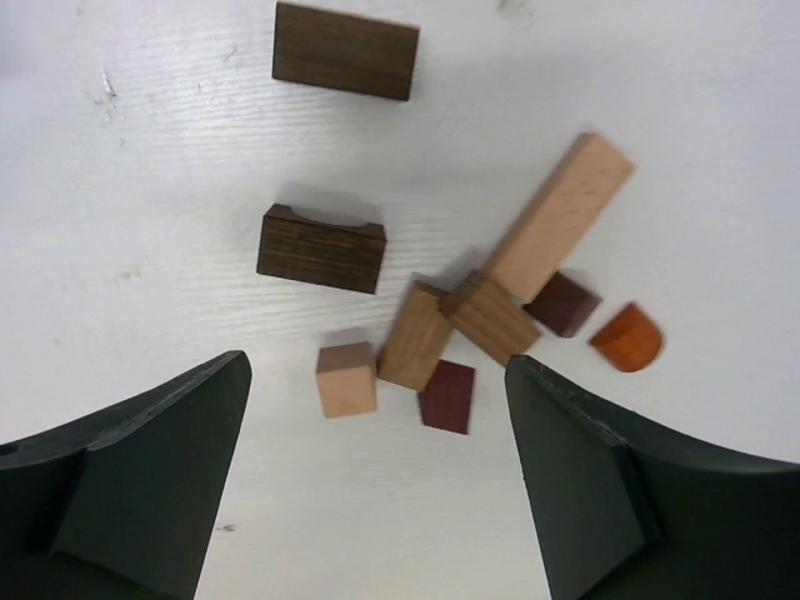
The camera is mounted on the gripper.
object width the oak block at x=301, y=249 (centimeters) ... 2.9
length of the oak block at x=301, y=249 (centimeters) ... 5.8
the oak block at x=301, y=249 to the dark purple-brown block at x=445, y=399 straight line (centimeters) ... 12.3
the tan cube at x=345, y=368 measured width (centimeters) ... 3.0
